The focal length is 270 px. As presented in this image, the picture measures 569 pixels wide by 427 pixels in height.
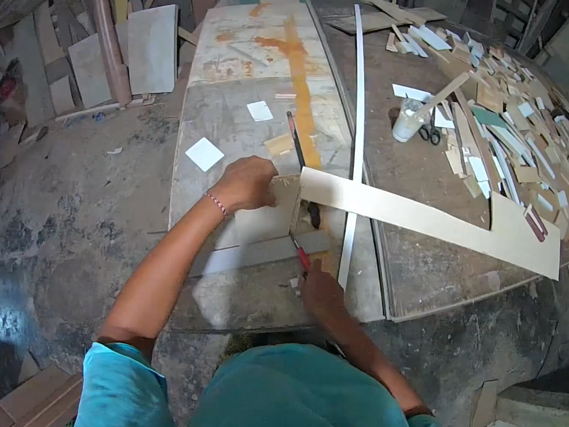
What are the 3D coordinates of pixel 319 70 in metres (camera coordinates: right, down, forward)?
(0.104, -0.428, 0.708)

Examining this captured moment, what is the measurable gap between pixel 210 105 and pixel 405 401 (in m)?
0.76

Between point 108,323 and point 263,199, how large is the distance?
24.7 centimetres

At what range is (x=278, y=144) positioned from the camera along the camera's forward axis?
0.60 m

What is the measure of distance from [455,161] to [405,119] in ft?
0.60

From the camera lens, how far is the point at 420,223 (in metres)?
0.49

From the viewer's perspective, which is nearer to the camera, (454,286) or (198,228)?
(198,228)

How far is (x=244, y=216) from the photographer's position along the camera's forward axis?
42.9cm

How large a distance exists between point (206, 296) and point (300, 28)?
911mm

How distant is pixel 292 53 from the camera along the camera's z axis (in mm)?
730

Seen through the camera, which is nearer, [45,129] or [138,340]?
[138,340]

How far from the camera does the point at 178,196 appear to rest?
56.7 cm

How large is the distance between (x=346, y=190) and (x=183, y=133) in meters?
0.42

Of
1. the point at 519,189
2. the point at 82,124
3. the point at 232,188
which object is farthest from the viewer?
the point at 82,124

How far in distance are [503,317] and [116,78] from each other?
3151mm

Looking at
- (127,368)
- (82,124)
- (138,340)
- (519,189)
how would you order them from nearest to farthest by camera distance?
(127,368) < (138,340) < (519,189) < (82,124)

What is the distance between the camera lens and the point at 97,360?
17.3cm

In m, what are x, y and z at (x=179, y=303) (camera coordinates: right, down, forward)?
(-0.213, 0.180, 0.484)

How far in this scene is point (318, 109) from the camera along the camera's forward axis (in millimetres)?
657

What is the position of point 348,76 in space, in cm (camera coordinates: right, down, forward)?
(17.0, -36.2, 62.0)

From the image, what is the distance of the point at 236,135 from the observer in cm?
62.0

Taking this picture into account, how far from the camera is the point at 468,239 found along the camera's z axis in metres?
0.48

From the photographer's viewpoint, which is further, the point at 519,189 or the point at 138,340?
the point at 519,189
